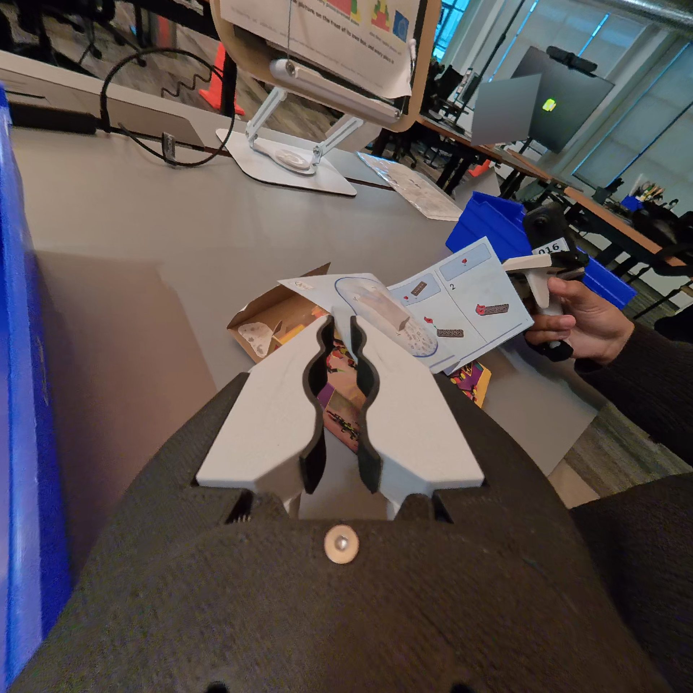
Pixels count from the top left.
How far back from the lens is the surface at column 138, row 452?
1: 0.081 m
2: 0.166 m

2

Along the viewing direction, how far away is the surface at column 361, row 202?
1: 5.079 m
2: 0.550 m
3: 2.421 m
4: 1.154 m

2

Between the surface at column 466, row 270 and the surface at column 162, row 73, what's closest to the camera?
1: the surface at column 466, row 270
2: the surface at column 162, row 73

1

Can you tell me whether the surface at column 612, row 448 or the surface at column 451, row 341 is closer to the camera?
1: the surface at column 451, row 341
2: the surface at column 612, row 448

1

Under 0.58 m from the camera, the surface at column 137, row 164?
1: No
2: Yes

2

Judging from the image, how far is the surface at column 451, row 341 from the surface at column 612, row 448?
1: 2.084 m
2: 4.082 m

1

